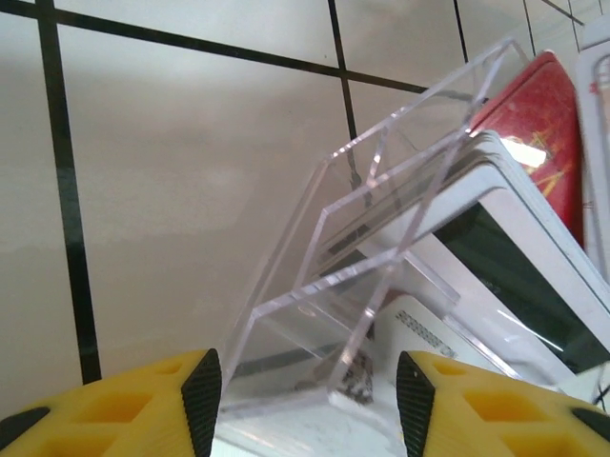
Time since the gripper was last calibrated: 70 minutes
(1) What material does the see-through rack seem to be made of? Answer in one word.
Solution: Plastic
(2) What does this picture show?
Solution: A gripper with yellow and black fingers is over a clear holder containing white, card-like items and a red one, with light tiles and dark grout lines nearby.
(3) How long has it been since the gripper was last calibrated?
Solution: It has been 70 minutes since the gripper was last calibrated.
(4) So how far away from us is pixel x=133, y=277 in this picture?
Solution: 3.8 inches
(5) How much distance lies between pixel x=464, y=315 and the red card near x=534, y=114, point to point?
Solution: 2.2 inches
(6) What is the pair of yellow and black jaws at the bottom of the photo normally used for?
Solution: Gripping and picking up objects
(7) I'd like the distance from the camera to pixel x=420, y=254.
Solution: 3.6 inches
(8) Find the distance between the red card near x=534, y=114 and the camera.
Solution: 3.9 inches
